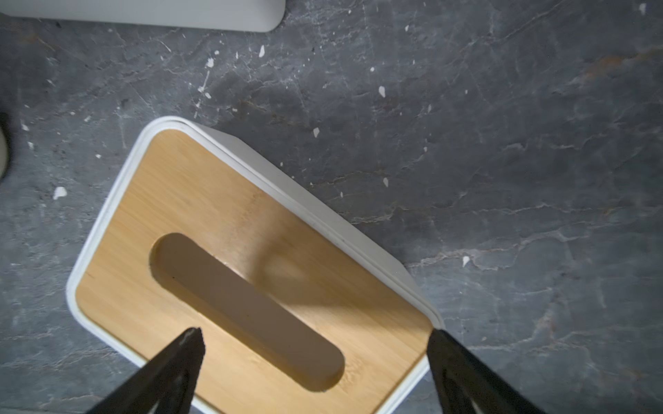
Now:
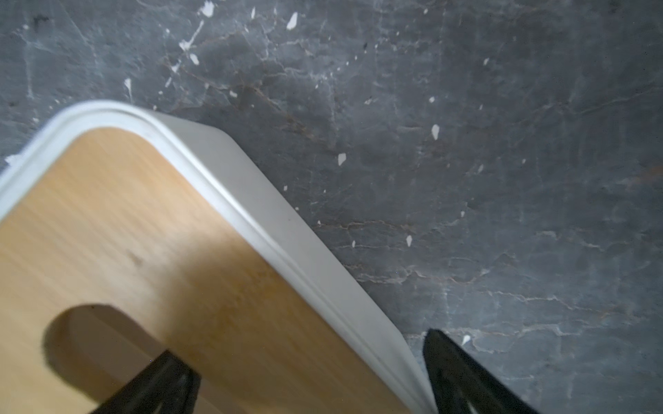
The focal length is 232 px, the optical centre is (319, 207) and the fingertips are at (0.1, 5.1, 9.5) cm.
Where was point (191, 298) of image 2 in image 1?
[219, 219]
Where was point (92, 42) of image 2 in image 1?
[151, 105]
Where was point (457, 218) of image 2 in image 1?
[422, 154]
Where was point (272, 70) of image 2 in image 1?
[256, 86]
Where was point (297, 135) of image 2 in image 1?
[281, 124]
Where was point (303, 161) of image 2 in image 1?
[289, 142]
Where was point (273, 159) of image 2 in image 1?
[268, 146]
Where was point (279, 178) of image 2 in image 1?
[276, 158]
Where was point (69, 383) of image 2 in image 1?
[164, 287]
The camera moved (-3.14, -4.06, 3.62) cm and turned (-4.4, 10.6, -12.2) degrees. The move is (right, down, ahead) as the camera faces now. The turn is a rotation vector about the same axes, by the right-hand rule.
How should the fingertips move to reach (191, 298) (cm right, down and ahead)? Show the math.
In image 1: (219, 219)
Lens distortion: small
Corrected for the turn = (219, 219) rotated by (4.4, -10.6, 12.2) degrees = (165, 173)
Parallax in y = 173 − 298 = -125 px
Pixels from centre = 173 − 207 = -34 px
Depth = (focal length × move down − pixels from centre × move ahead) / parallax = (232 × (-4.06) − (-34) × 3.62) / (-125) = (-941.92 − (-123.08)) / (-125) = -818.84 / (-125) = 6.6 cm
Right of the camera ≈ -3.6 cm
Down from the camera ≈ 2.4 cm
Offset = (right, down, depth) − fingertips = (-3.6, 2.4, 6.6) − (0.1, 5.1, 9.5) = (-3.7, -2.7, -2.9) cm
Between the fingers? no
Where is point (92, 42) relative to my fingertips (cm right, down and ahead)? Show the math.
In image 1: (151, 105)
Lens distortion: small
Corrected for the turn = (151, 105) rotated by (4.4, -10.6, 12.2) degrees = (99, 17)
Parallax in y = 17 − 42 = -25 px
Pixels from centre = 17 − 207 = -190 px
Depth = (focal length × move down − pixels from centre × move ahead) / parallax = (232 × (-4.06) − (-190) × 3.62) / (-25) = (-941.92 − (-687.8)) / (-25) = -254.12 / (-25) = 10.2 cm
Right of the camera ≈ -10.0 cm
Down from the camera ≈ -6.8 cm
Offset = (right, down, depth) − fingertips = (-10.0, -6.8, 10.2) − (0.1, 5.1, 9.5) = (-10.1, -11.9, 0.7) cm
Between the fingers? no
